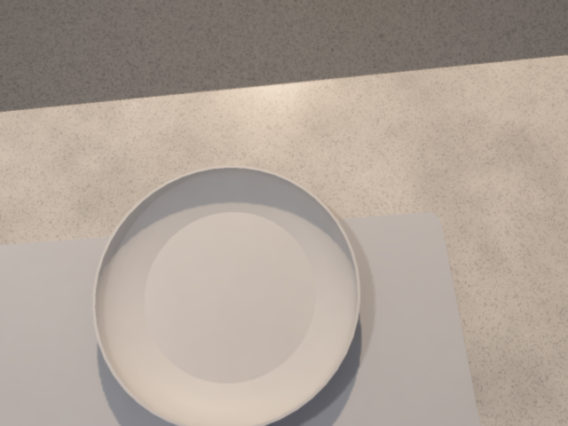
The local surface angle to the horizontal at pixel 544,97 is 0 degrees.
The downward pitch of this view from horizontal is 71 degrees.
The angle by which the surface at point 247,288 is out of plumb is 90 degrees.
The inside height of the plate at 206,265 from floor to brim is 0.02 meters.
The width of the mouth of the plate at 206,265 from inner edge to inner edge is 0.16 meters.
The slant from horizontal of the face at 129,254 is 30 degrees.
